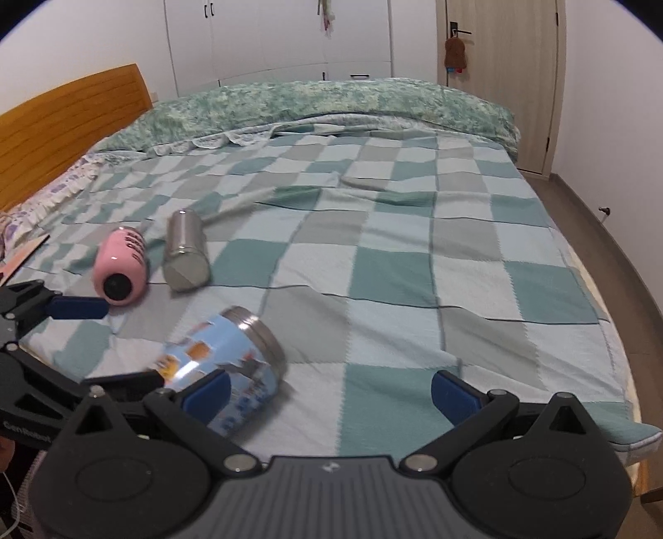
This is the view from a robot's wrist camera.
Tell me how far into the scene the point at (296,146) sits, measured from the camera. 80.1 centimetres
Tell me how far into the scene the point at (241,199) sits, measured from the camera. 54.2 centimetres
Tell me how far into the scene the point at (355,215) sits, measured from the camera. 48.5 centimetres
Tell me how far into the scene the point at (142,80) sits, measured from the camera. 147.2 centimetres
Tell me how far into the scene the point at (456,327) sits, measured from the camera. 29.7 centimetres
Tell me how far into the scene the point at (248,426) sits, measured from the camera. 23.7 centimetres
